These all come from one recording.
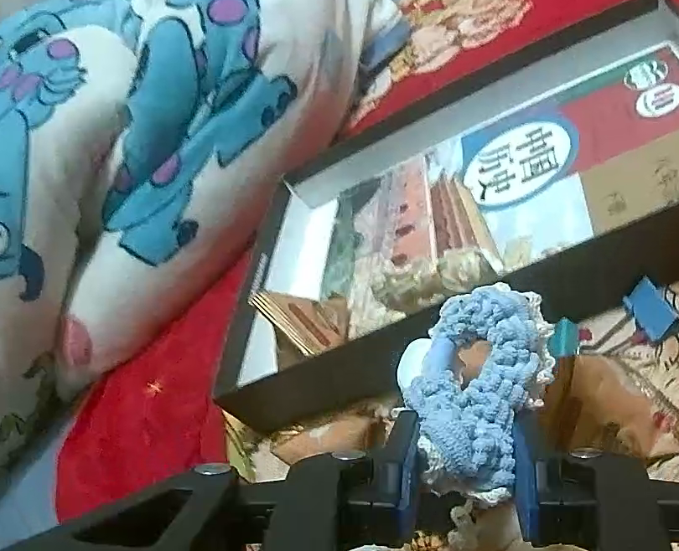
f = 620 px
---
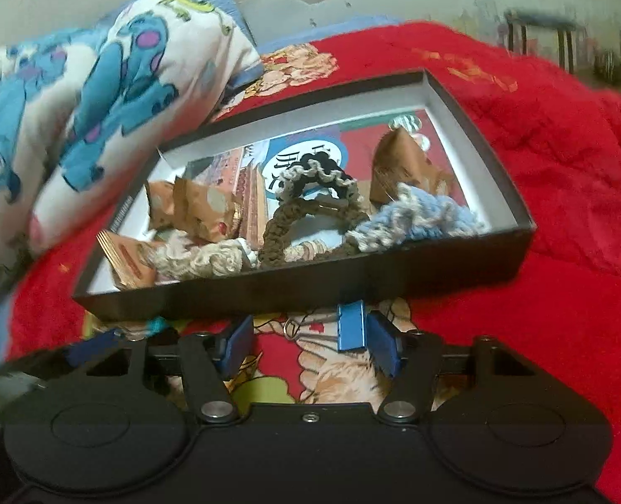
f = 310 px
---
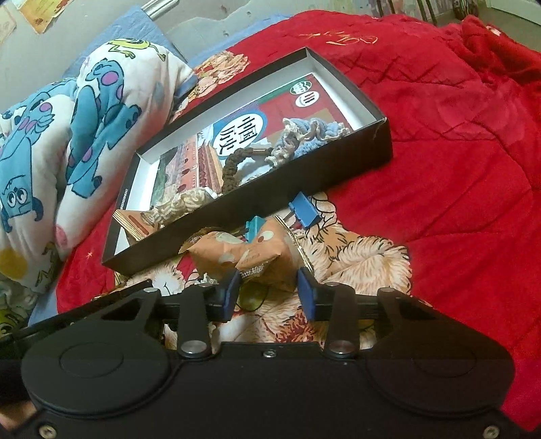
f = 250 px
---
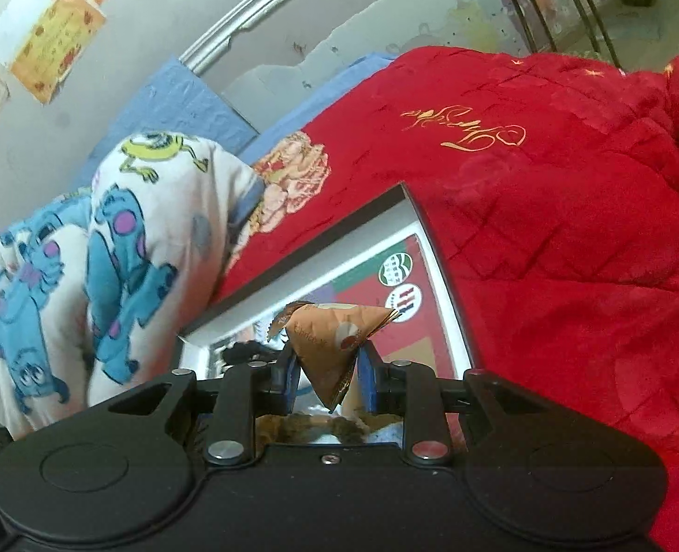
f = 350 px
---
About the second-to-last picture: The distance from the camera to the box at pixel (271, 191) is 195 mm.
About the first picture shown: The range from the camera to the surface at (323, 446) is 268 mm.
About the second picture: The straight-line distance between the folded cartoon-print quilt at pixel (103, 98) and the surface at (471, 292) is 453 mm.
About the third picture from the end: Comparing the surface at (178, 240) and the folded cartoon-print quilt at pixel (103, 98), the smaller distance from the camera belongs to the surface at (178, 240).
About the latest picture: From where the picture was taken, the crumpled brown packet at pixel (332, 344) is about 137 mm away.
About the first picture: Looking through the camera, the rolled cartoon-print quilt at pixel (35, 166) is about 501 mm away.
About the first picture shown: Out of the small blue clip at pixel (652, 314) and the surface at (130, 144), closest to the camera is the small blue clip at pixel (652, 314).
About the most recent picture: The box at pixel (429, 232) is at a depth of 222 mm.
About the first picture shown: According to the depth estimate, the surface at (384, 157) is 464 mm from the camera.
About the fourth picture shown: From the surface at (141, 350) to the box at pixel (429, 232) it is 388 mm.
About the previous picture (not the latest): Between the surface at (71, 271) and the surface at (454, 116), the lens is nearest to the surface at (454, 116).
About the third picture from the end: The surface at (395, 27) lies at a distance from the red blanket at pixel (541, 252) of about 624 mm.
